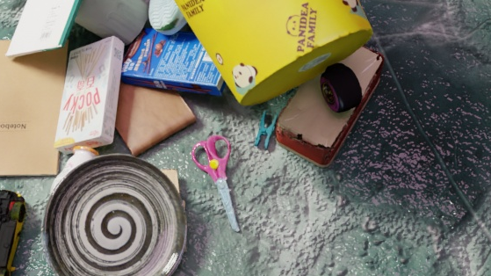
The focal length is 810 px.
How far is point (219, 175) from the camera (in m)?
1.044
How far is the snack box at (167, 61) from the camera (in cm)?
111.3
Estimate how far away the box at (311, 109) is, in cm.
107.3
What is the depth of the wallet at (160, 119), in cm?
111.8
